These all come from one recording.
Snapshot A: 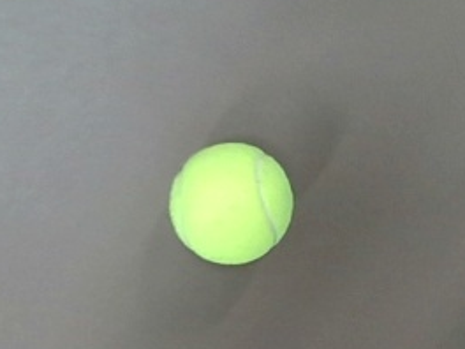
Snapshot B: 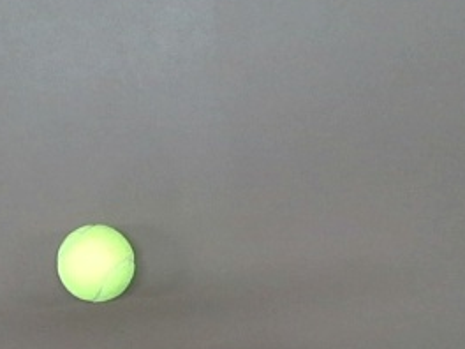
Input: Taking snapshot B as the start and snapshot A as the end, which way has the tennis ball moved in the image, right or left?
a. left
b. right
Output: b. right
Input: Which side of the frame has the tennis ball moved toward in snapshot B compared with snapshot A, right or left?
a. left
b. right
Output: a. left
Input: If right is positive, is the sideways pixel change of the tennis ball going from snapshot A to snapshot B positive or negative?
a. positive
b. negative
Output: b. negative
